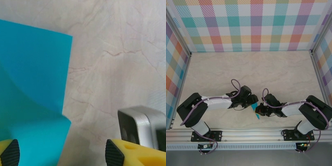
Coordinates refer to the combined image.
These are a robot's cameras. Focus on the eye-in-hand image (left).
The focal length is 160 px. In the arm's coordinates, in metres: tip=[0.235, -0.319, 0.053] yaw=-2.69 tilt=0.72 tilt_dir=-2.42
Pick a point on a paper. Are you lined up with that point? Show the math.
Paper: at (22, 90)
Spot straight below the gripper: (35, 127)
Gap right in the image ≈ -0.008 m
Gap up in the image ≈ 0.030 m
Image right, in the arm's axes = (cos(yaw), sin(yaw)) = (cos(-2.69), sin(-2.69)) = (-0.900, -0.436)
Image up, in the arm's axes = (-sin(yaw), cos(yaw)) = (0.436, -0.900)
Move = gap right × image right + gap up × image up = -0.008 × (-0.900, -0.436) + 0.030 × (0.436, -0.900) = (0.020, -0.024) m
Goal = tip + move = (0.235, -0.319) + (0.020, -0.024) = (0.255, -0.343) m
Distance to move = √(0.020² + (-0.024)²) = 0.031 m
Lined up (within 0.02 m)? 0.031 ≥ 0.02, so no
